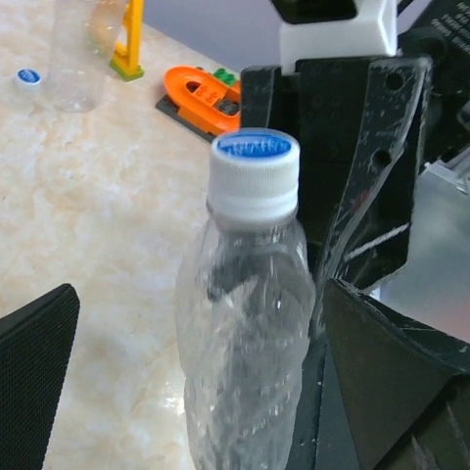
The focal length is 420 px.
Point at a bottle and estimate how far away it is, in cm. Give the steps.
Pixel: (86, 19)
Edges: (50, 49), (111, 58)
Span in the image = √((111 − 50)² + (58 − 49)²) = 62 px
Real span ≈ 6.5 cm
Distance from the camera = focal length × real span ÷ span in the image = 420 × 6.5 ÷ 62 = 44.0 cm
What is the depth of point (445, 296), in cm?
57.1
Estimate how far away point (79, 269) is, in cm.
40.1
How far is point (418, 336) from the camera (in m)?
0.098
